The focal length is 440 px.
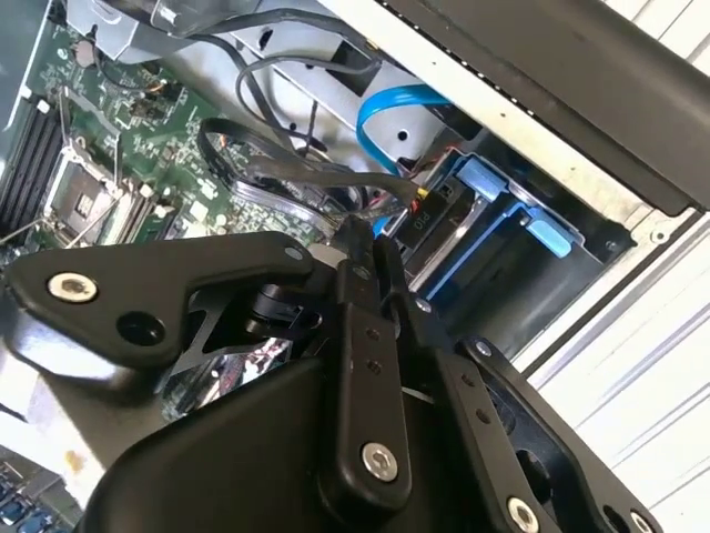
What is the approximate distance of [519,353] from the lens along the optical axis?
16.3cm

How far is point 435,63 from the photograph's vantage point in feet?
0.466

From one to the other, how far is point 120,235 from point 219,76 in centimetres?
16.1

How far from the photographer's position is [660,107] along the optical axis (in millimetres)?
127

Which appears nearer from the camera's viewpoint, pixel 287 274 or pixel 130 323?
pixel 130 323

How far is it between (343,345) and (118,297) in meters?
0.041

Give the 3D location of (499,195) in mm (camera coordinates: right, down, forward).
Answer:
(61, -28, 182)

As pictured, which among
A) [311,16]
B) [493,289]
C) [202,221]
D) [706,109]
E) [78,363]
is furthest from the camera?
[202,221]

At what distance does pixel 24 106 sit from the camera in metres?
0.377

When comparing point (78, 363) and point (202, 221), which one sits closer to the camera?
point (78, 363)

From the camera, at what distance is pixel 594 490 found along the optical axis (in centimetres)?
8.3

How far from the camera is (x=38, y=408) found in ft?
0.215

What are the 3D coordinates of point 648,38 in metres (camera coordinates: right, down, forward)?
(0.089, -0.068, 0.131)

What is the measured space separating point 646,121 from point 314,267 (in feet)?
0.350

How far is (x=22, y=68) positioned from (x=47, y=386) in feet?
1.400

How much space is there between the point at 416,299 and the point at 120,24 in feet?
0.798

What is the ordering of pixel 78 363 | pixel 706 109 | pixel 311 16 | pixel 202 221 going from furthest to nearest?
pixel 202 221
pixel 311 16
pixel 706 109
pixel 78 363

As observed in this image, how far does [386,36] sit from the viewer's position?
0.145m

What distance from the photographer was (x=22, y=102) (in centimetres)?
37.7

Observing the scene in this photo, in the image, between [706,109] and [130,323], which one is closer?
[130,323]

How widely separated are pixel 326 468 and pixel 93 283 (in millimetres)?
48

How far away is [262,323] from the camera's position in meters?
0.106

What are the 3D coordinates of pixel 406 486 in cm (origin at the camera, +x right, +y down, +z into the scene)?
(0.8, 3.3, 6.4)
